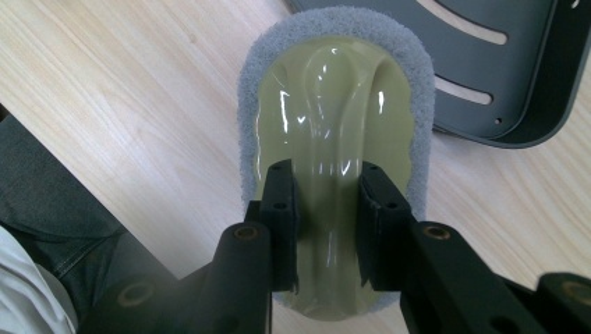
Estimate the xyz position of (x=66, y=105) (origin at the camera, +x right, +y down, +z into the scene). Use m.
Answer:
(-0.182, -0.049, 0.239)

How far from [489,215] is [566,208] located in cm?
5.4

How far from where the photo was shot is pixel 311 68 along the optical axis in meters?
0.091

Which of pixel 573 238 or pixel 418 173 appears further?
pixel 573 238

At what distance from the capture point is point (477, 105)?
212 millimetres

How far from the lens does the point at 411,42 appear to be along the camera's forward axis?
0.320 feet

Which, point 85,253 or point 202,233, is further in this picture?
point 85,253

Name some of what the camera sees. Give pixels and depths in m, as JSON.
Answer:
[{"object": "corner shelf", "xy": [515, 84], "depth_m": 0.207}]

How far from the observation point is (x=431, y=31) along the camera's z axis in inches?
8.13

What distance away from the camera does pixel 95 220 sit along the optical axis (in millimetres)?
368

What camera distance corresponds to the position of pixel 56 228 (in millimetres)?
356

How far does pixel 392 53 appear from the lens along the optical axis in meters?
0.099

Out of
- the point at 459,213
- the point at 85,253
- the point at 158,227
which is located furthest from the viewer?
the point at 85,253

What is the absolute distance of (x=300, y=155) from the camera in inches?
3.67

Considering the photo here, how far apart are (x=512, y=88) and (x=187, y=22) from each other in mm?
234

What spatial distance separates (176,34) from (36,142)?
22.4cm

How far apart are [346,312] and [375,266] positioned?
1.15 inches

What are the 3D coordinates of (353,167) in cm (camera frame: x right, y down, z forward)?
(1.8, 0.0, 9.1)
